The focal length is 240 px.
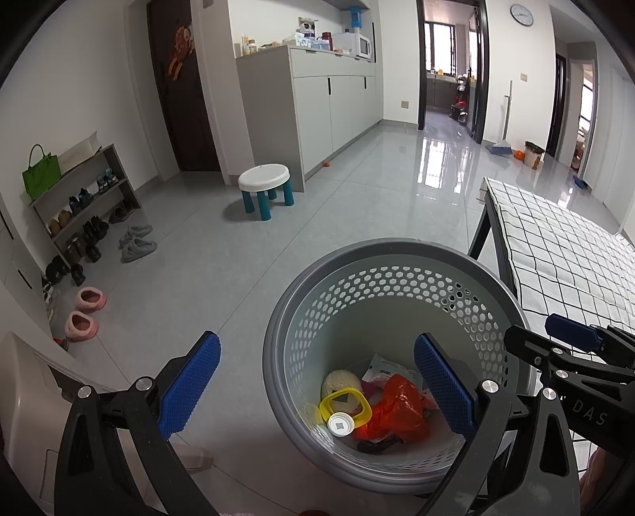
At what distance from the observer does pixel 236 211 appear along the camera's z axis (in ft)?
4.17

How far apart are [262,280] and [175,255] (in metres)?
0.53

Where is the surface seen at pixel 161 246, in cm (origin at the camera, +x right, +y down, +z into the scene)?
(-84.1, -10.3, 111.3)

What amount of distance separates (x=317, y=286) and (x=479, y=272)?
188mm

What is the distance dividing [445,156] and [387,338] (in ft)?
6.77

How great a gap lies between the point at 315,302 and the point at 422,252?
0.460 feet

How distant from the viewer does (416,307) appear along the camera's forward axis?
1.068 feet

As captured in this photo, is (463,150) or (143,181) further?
(463,150)

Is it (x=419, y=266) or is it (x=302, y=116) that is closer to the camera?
(x=419, y=266)

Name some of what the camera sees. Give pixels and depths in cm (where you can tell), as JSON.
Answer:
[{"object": "black-and-white checked cloth", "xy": [556, 246]}, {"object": "printed wrapper", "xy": [385, 367], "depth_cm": 38.6}, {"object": "red plastic bag", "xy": [397, 409], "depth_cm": 26.8}, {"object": "green bag", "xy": [42, 176]}, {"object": "yellow ring-shaped lid", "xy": [345, 405]}, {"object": "printed code", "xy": [340, 425], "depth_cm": 30.9}]

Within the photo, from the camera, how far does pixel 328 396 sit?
0.33 meters

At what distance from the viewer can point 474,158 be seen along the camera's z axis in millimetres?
1810

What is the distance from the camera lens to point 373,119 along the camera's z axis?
7.384 feet

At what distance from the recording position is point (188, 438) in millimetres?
488

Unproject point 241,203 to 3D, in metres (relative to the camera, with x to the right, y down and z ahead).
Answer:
(-0.448, -0.365, 1.334)

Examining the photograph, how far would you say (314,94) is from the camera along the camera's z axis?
112.3 cm

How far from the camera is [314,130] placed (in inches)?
50.06

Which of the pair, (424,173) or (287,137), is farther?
(424,173)
